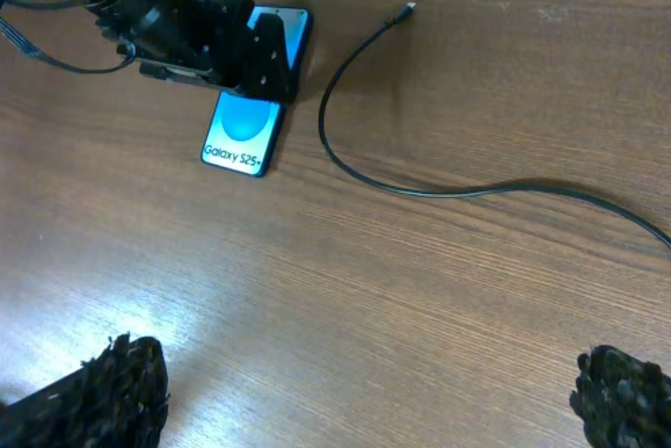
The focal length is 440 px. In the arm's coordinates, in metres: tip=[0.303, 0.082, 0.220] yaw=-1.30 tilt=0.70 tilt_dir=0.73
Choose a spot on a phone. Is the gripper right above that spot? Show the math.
Phone: at (246, 120)
Spot straight below the gripper: (495, 309)
Error right in the picture ≈ -0.211 m
Error up in the picture ≈ 0.162 m
Picture right, in the arm's axes = (cos(yaw), sin(yaw)) = (cos(-1.30), sin(-1.30)) = (0.267, -0.964)
Picture up, in the arm's axes = (-sin(yaw), cos(yaw)) = (0.964, 0.267)
Move = error right × picture right + error up × picture up = -0.211 × (0.267, -0.964) + 0.162 × (0.964, 0.267) = (0.100, 0.247) m
Goal = tip + move = (0.303, 0.082) + (0.100, 0.247) = (0.403, 0.329) m
Length of the move = √(0.100² + 0.247²) = 0.266 m
Lined up (within 0.02 m)? 0.266 ≥ 0.02, so no
